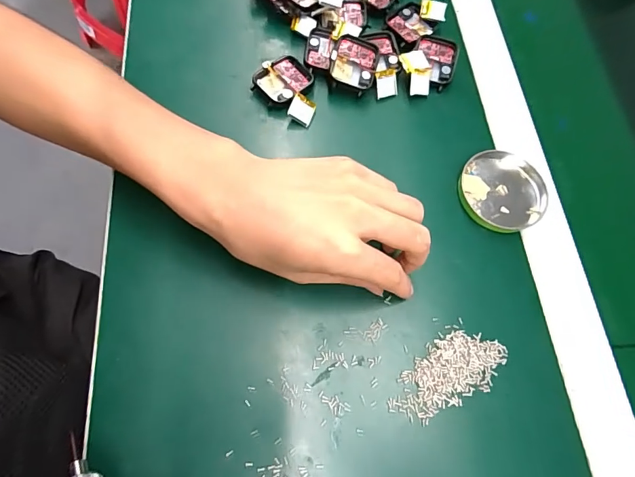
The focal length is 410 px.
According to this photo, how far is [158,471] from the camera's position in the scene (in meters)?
0.23

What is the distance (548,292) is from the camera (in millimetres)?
287

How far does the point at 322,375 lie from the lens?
25.7 cm

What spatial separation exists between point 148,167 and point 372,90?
0.20 meters

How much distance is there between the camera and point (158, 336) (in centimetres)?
26.0

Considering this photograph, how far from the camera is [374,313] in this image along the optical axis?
27.3 cm

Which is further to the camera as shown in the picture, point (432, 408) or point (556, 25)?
point (556, 25)

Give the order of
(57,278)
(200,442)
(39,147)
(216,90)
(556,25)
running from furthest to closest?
(39,147), (57,278), (556,25), (216,90), (200,442)

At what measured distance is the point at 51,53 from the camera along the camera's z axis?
248 mm

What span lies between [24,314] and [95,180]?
93.8 centimetres

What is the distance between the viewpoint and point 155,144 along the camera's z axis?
0.23m

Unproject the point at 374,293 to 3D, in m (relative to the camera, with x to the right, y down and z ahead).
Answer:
(0.039, 0.037, 0.275)

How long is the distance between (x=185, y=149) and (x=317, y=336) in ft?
0.46

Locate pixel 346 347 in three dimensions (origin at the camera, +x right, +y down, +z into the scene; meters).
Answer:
(0.019, 0.070, 0.264)

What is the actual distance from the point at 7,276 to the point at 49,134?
21.5 cm

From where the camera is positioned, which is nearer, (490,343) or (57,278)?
(490,343)

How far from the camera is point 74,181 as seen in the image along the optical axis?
1.18 meters

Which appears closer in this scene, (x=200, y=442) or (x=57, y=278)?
(x=200, y=442)

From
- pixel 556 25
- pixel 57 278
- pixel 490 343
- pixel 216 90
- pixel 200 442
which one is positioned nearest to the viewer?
pixel 200 442

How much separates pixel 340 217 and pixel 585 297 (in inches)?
7.61

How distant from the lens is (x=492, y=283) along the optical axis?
0.950ft

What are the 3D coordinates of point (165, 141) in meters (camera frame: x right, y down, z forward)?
(-0.088, -0.056, 0.236)

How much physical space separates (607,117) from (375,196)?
252 mm
